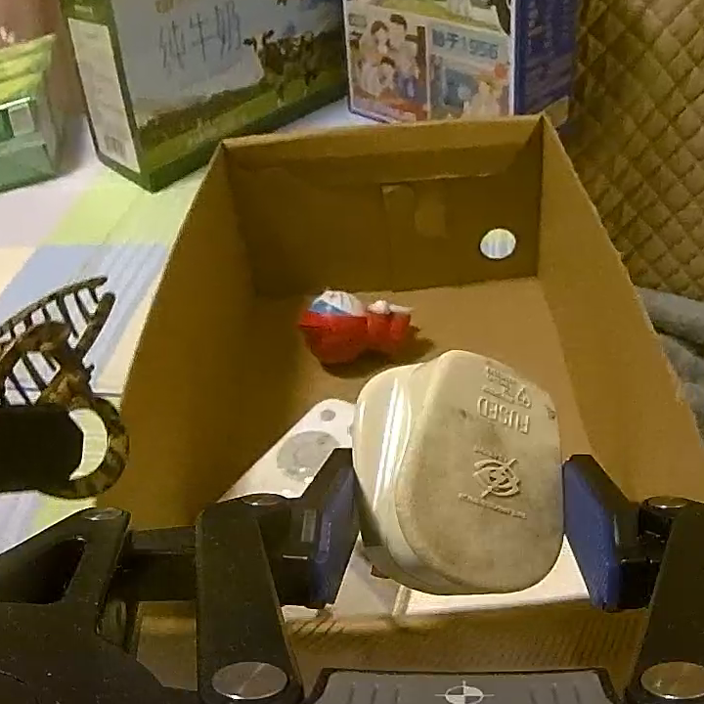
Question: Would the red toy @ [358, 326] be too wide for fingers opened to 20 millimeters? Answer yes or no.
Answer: Yes.

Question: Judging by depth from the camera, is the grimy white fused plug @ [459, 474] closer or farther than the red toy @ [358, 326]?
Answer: Closer.

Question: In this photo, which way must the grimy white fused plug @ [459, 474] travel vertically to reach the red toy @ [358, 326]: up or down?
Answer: Up.

